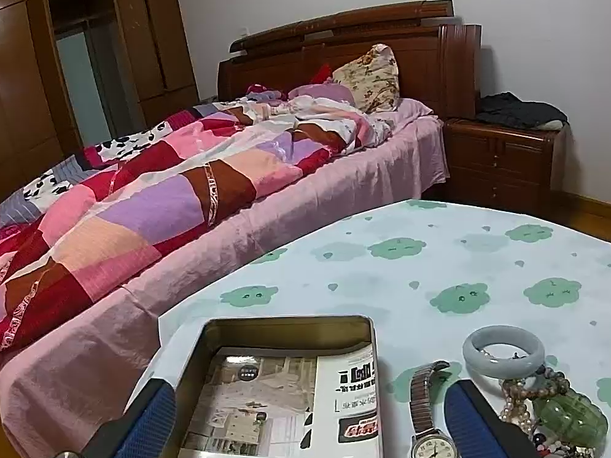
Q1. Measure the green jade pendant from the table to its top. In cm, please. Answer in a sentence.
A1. As it sits, the green jade pendant is 3.1 cm tall.

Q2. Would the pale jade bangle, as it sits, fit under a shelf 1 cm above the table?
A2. No.

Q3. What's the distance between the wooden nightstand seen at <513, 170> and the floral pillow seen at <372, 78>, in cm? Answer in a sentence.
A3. Between the wooden nightstand seen at <513, 170> and the floral pillow seen at <372, 78>, the distance is 80.9 cm.

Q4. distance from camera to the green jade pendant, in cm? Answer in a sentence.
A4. The depth at the green jade pendant is 20.2 cm.

